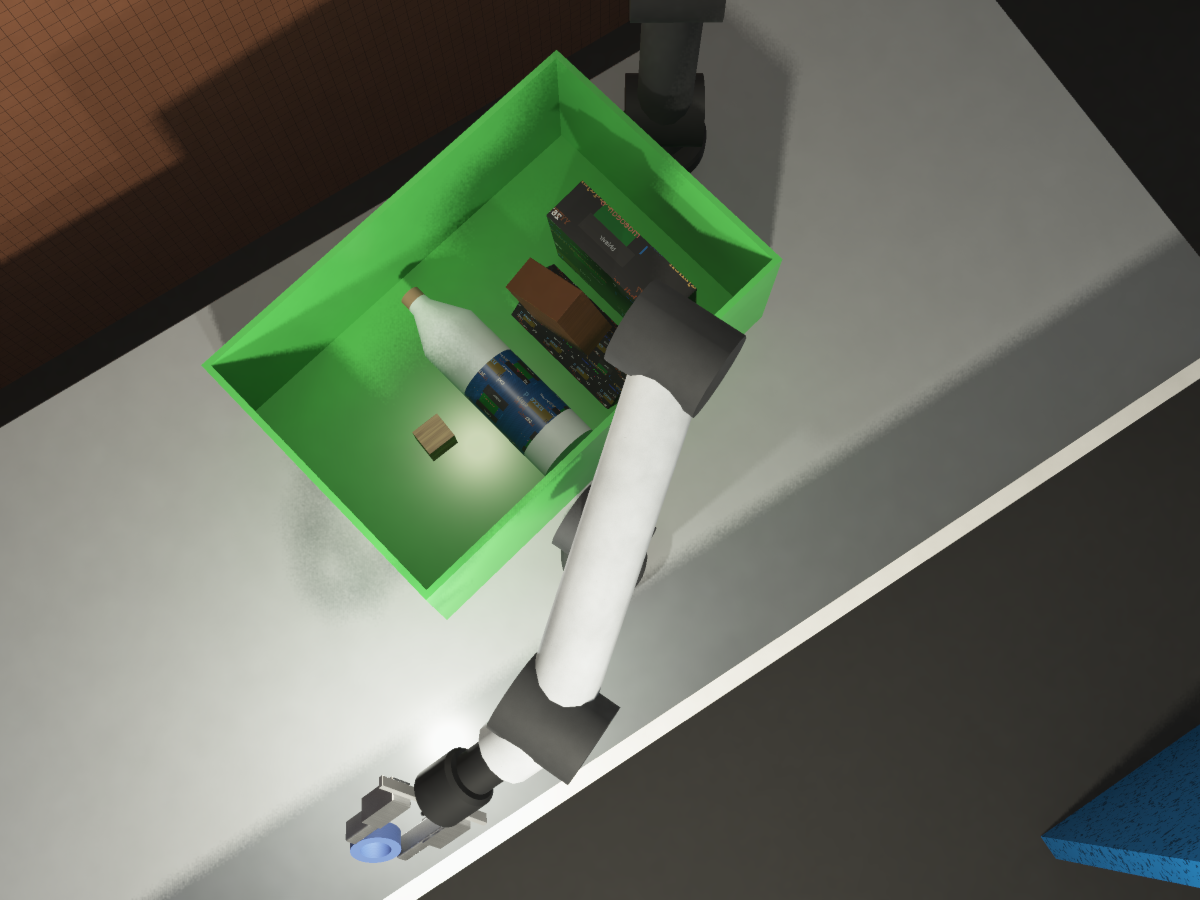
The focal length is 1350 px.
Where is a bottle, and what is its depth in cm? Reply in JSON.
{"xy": [496, 381], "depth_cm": 177.0}
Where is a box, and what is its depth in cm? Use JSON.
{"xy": [559, 306], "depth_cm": 167.2}
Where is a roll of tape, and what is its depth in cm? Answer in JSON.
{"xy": [378, 845], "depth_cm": 141.7}
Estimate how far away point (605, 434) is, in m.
1.652
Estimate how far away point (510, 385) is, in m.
1.768
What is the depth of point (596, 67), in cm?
267.0
